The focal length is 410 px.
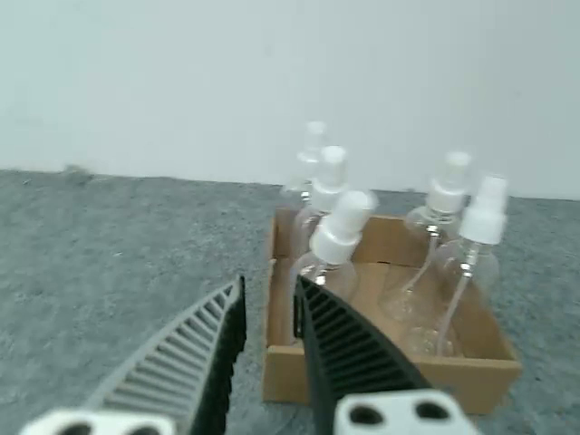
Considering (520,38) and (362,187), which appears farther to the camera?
(362,187)

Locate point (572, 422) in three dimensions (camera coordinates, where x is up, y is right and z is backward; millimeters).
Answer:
(-136, 191, -272)

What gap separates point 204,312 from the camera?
0.357ft

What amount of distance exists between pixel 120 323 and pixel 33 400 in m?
0.07

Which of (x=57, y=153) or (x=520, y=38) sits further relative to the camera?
(x=57, y=153)

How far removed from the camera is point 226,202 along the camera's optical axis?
44.3cm

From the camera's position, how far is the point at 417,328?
0.32 m

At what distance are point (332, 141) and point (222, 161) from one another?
0.419 ft

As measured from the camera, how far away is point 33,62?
39.8cm

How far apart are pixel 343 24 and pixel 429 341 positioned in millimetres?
295

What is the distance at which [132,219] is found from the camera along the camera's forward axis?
15.96 inches

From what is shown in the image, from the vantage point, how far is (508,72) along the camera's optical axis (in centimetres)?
42.1

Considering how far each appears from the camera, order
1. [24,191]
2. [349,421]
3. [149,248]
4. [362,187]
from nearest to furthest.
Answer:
1. [349,421]
2. [149,248]
3. [24,191]
4. [362,187]

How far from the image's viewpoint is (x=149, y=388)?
83 mm

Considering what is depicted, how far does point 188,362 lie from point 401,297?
0.28 m

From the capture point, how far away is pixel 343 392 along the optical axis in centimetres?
8.0

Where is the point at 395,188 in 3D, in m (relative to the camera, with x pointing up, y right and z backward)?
(0.040, 0.133, -0.508)

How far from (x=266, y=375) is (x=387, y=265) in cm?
17.4

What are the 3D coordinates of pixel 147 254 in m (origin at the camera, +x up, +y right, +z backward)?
(-0.030, -0.127, -0.367)

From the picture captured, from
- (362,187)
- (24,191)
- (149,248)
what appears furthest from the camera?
(362,187)

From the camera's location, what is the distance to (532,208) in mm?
487

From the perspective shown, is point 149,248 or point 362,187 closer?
point 149,248

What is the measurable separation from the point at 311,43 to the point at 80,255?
11.47 inches
